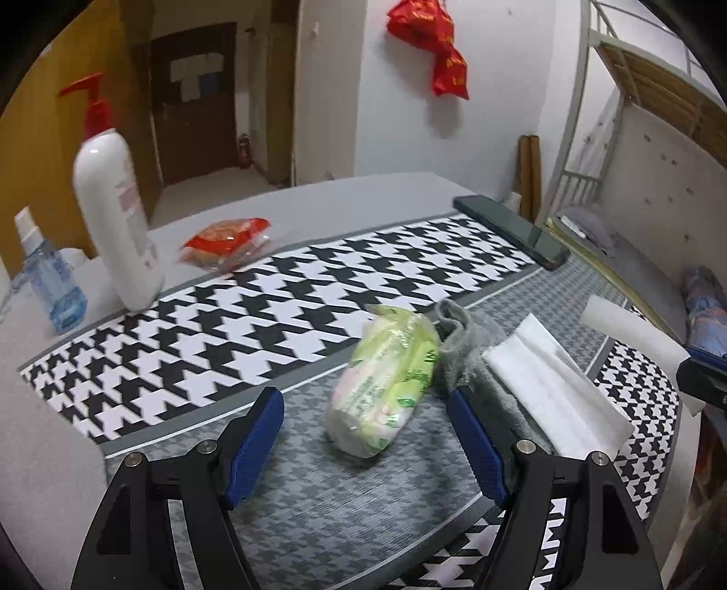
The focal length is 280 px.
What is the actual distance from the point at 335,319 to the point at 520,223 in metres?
0.281

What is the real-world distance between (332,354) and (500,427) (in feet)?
0.356

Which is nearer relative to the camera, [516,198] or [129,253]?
[129,253]

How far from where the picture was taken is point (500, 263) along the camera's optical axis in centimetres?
25.9

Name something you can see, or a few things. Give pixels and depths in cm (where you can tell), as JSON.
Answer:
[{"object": "green plastic-wrapped tissue pack", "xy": [386, 377], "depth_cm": 11.8}, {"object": "red snack packet", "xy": [227, 241], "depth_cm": 21.0}, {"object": "blue spray bottle", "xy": [50, 282]}, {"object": "houndstooth mat", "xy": [318, 291], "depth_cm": 20.7}, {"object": "grey sock", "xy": [464, 345], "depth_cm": 13.7}, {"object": "white pump bottle", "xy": [114, 218]}]

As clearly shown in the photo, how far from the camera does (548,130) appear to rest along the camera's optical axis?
1.456m

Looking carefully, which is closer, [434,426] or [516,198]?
[434,426]

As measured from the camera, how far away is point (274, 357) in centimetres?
16.2

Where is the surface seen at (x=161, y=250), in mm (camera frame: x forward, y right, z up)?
(239, -221, 71)

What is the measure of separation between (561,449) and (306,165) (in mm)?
1866

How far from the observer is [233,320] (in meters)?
0.180

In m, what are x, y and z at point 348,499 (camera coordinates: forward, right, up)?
(0.108, -0.008, -0.084)

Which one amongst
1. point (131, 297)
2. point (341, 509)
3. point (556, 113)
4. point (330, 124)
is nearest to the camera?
point (341, 509)

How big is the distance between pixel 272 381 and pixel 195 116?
3678mm

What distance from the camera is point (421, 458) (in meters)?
0.125

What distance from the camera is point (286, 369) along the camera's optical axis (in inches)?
6.18

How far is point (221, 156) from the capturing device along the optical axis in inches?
107.11

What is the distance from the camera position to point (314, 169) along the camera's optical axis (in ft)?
4.923
